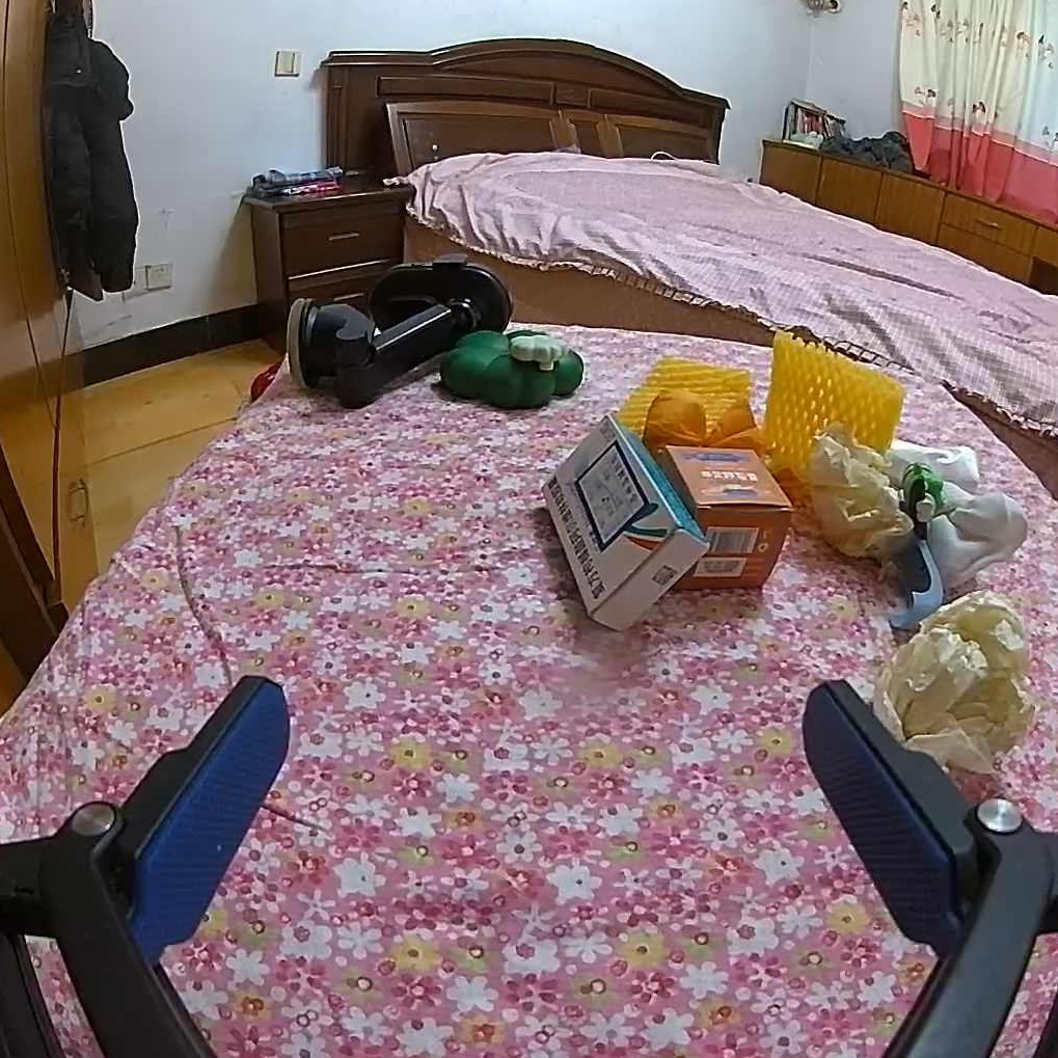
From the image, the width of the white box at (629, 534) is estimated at 5.1 cm.
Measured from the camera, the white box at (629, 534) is 23.7 cm away.
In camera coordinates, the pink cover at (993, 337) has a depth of 90.2 cm.
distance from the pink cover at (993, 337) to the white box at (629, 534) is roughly 104.7 cm
